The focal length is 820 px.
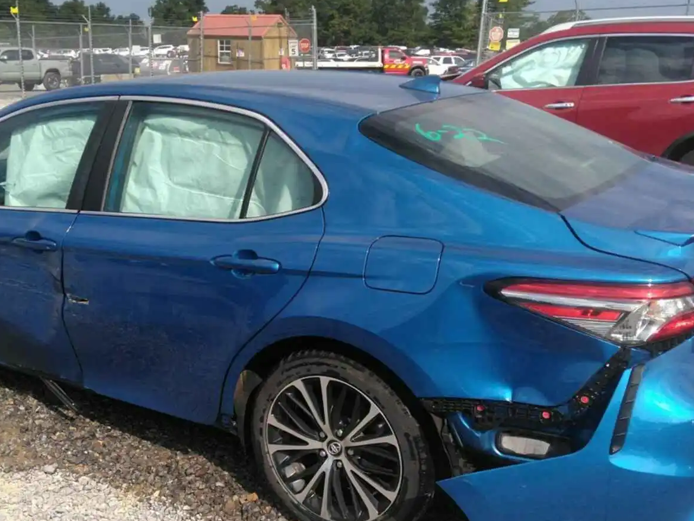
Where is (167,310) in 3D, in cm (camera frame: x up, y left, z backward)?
(-19, 69, -310)

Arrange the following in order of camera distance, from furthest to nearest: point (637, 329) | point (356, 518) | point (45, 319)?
point (45, 319) → point (356, 518) → point (637, 329)

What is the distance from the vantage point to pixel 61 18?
2662 inches

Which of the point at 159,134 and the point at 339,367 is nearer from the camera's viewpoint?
the point at 339,367

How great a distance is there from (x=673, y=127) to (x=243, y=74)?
4.77m

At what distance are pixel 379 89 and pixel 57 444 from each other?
2.15 m

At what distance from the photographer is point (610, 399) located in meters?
2.35

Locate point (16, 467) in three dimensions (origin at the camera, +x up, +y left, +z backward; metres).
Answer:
(-0.92, 1.46, -3.49)

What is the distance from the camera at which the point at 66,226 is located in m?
3.40

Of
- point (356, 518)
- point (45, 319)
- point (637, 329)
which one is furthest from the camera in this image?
point (45, 319)

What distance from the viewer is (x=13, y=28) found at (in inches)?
1137

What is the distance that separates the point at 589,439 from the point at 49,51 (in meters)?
32.0

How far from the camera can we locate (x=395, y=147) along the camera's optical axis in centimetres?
286

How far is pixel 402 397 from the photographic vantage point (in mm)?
2692

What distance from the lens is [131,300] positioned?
10.4ft

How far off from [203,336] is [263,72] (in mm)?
1380

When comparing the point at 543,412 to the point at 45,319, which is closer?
the point at 543,412

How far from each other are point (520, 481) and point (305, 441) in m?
0.82

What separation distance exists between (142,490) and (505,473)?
1.62 metres

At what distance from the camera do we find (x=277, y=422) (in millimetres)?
2972

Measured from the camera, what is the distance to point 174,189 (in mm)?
3281

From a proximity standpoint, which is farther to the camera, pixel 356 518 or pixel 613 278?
pixel 356 518

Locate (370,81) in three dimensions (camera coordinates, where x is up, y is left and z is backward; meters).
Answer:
(0.79, -0.10, -3.69)
